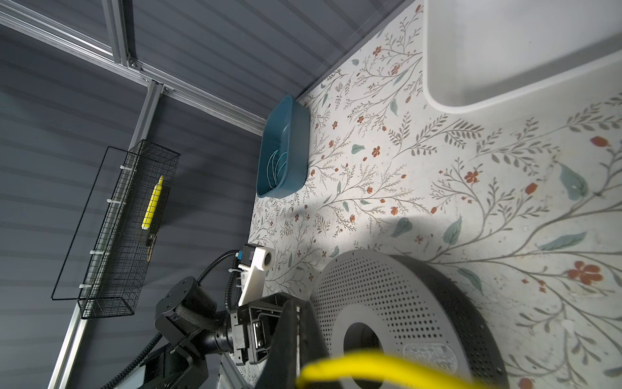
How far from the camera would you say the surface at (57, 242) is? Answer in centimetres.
52.9 cm
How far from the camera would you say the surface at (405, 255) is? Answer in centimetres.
27.8 cm
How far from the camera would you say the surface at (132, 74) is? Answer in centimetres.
64.6 cm
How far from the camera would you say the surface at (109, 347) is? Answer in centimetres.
55.8 cm
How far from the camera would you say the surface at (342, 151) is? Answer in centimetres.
43.1 cm
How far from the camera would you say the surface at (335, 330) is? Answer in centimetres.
25.9 cm
